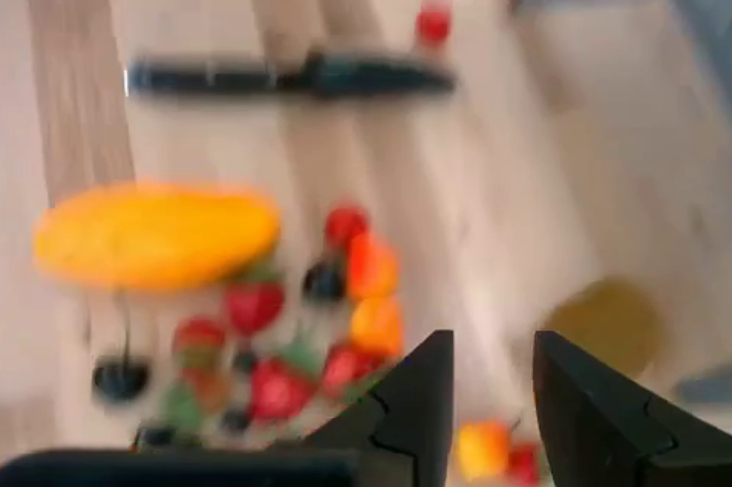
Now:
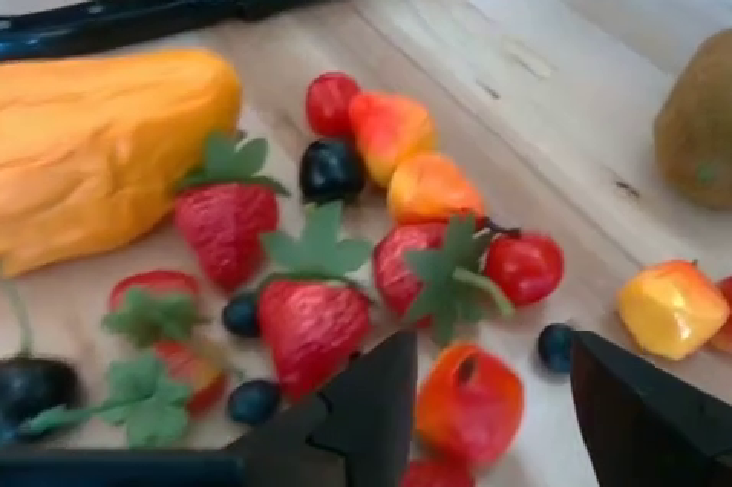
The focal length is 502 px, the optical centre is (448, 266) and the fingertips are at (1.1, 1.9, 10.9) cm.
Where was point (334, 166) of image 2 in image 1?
[326, 283]
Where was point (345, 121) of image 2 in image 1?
[346, 246]
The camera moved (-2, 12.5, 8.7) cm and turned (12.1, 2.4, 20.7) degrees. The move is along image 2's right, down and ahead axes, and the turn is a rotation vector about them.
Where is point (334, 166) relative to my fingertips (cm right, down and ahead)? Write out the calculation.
Match in image 1: (326, 283)
Lens distortion: small
Corrected for the turn = (326, 283) rotated by (-12.1, -2.4, -20.7) degrees = (333, 439)
Disparity in y = 439 - 166 = 273 px
Pixels from centre = 439 - 266 = 173 px
Depth = (focal length · move down - pixels from centre · move ahead) / disparity = (502 · 12.5 - 173 · 8.7) / 273 = (6275 - 1505.1) / 273 = 4769.9 / 273 = 17.5 cm
Right of the camera = (x - centre x) · depth / focal length = (334 - 448) · 17.5 / 502 = -4.0 cm
Down from the camera = (y - centre y) · depth / focal length = (166 - 266) · 17.5 / 502 = -3.5 cm
Offset = (right, down, depth) - fingertips = (-4.0, -3.5, 17.5) - (1.1, 1.9, 10.9) = (-5.1, -5.4, 6.6) cm
Would closing now pinch that exact spot? no
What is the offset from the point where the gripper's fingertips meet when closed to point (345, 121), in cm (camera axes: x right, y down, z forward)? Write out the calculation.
Match in image 1: (346, 246)
Lens distortion: small
Corrected for the turn = (346, 246) rotated by (-12.1, -2.4, -20.7) degrees = (341, 394)
Disparity in y = 394 - 121 = 273 px
Pixels from centre = 394 - 266 = 128 px
Depth = (focal length · move down - pixels from centre · move ahead) / disparity = (502 · 12.5 - 128 · 8.7) / 273 = (6275 - 1113.6) / 273 = 5161.4 / 273 = 18.9 cm
Right of the camera = (x - centre x) · depth / focal length = (345 - 448) · 18.9 / 502 = -3.9 cm
Down from the camera = (y - centre y) · depth / focal length = (121 - 266) · 18.9 / 502 = -5.5 cm
Offset = (right, down, depth) - fingertips = (-3.9, -5.5, 18.9) - (1.1, 1.9, 10.9) = (-5.0, -7.4, 8.0) cm
Would closing now pinch that exact spot? no
